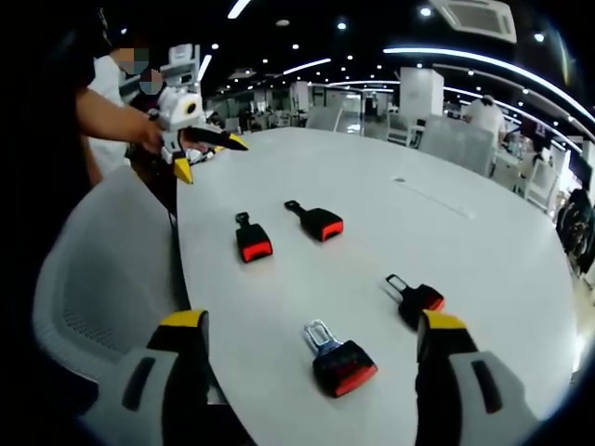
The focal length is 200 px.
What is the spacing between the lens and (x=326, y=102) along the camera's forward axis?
5.570m

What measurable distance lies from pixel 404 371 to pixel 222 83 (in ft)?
23.674

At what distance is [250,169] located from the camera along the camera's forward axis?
673 millimetres

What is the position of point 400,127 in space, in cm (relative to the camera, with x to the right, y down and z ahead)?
(152.9, -160.6, 259.4)

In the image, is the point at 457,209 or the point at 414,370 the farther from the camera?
the point at 457,209

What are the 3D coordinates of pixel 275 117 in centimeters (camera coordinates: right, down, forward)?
(-85.4, -325.2, 510.8)

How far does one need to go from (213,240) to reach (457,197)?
66.9cm

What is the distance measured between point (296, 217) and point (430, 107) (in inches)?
201.73

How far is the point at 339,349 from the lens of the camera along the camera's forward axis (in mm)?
157

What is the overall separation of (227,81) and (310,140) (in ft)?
20.210

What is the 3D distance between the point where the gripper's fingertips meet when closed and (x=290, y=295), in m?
0.123

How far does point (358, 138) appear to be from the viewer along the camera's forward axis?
1157 millimetres

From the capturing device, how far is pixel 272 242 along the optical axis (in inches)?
13.16

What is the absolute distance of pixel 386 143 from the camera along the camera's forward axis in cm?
107.7

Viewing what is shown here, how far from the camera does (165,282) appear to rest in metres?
0.253

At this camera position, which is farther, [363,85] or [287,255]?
[363,85]

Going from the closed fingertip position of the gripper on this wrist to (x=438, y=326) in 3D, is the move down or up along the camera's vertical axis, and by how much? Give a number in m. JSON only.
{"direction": "up", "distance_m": 0.020}

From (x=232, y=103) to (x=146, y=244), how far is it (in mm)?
6819

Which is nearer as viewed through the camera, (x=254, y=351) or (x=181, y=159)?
(x=254, y=351)

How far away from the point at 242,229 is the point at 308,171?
37.3 cm

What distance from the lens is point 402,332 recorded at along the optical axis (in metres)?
0.186

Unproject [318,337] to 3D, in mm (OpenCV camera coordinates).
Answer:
(15, 122, 194)

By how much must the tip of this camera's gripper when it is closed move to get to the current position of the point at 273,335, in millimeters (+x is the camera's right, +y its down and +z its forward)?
(-39, 60, 71)

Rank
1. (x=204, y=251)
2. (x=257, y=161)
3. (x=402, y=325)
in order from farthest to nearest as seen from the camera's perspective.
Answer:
(x=257, y=161), (x=204, y=251), (x=402, y=325)

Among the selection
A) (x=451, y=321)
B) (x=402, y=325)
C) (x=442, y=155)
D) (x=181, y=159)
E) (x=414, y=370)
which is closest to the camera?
(x=451, y=321)

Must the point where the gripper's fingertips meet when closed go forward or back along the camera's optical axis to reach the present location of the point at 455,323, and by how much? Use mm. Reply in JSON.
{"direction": "back", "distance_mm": 67}

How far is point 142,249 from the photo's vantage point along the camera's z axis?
23.9cm
